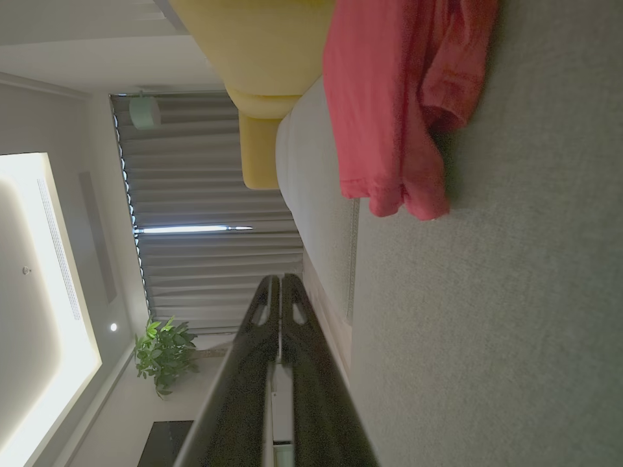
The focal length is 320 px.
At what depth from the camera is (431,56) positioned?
0.17 metres

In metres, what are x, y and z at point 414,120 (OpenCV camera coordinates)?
(0.054, -0.059, 0.180)

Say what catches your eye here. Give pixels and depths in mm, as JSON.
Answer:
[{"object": "garment", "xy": [393, 111], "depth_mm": 179}]

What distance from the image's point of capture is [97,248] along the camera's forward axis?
10.879ft

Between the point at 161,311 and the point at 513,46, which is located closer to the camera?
the point at 513,46

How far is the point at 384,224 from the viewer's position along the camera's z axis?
0.992 feet

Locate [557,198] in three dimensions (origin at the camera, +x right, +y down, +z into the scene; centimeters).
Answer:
(9.7, -1.4, 13.6)

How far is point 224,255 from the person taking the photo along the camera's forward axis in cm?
387.3

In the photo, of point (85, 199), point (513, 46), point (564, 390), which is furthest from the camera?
point (85, 199)

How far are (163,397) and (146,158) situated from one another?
2.58m

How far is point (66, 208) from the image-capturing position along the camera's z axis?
2.82 m

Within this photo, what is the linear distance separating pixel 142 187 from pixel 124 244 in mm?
748

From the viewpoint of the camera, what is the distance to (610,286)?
0.377ft

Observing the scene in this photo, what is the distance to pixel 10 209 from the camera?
222.7cm

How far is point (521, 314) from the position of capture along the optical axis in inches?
5.90

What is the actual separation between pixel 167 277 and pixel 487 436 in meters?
4.18

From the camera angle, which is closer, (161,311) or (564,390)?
(564,390)

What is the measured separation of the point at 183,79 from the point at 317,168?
8.083 feet
